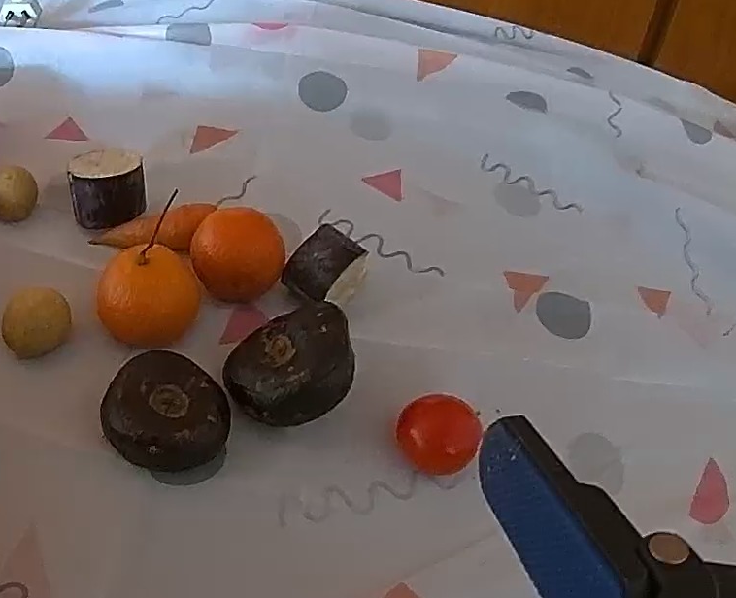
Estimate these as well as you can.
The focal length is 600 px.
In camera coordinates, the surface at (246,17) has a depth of 41 centimeters.
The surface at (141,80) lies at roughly 34 centimeters from the camera.
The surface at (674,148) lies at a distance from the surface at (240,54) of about 31 centimeters.
